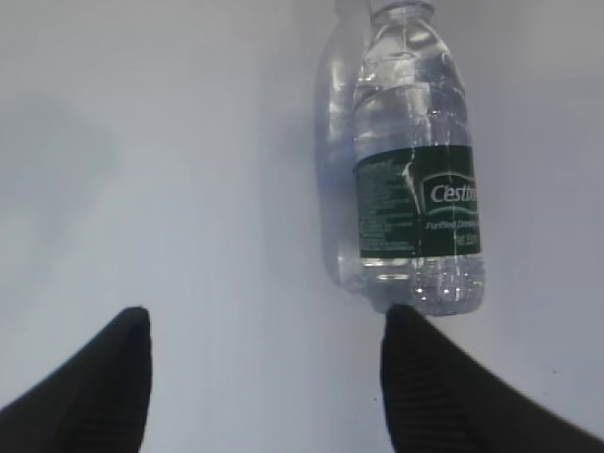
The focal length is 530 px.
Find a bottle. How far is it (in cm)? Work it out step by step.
Pixel: (422, 260)
Opposite edges: (355, 149), (469, 138)
Size in pixels = √((469 − 355)² + (149 − 138)²) = 115 px
True size ≈ 5.7 cm
Distance from the camera = focal length × true size ÷ size in pixels = 530 × 5.7 ÷ 115 = 26.3 cm
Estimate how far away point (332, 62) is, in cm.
31.7
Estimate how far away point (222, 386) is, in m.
0.304
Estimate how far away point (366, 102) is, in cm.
28.3
